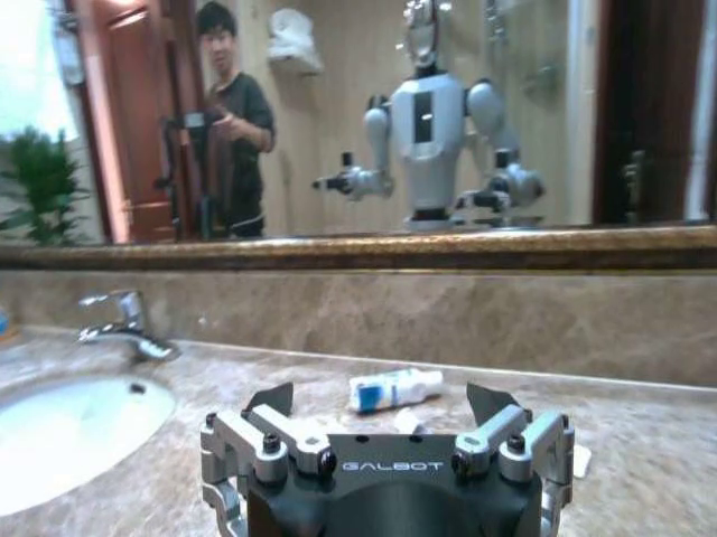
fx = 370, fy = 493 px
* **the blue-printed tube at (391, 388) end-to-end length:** 14.2 cm
